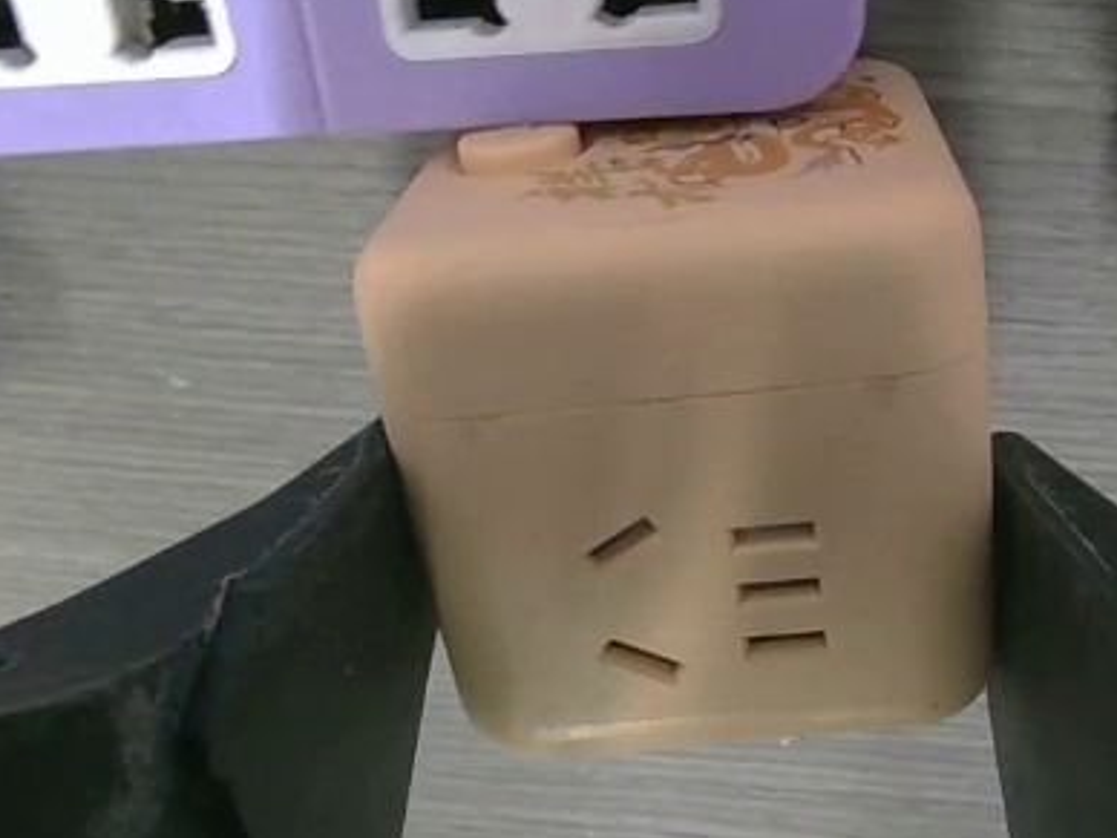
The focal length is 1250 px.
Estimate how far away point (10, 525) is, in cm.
19.0
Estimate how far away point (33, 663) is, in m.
0.08
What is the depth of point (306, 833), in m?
0.10
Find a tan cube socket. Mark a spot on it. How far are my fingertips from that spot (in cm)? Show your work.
Where the fingertips would meet: at (712, 447), depth ≈ 14.9 cm
Tan cube socket: at (675, 300), depth ≈ 10.7 cm
Ahead = object depth − fingertip depth = 10.7 − 14.9 = -4.2 cm
Right of the fingertips ≈ -0.2 cm
Down from the fingertips ≈ -1.7 cm
Straight-line distance = √(ahead² + right² + down²) = √((-4.2)² + (-0.2)² + (-1.7)²) = 4.5 cm
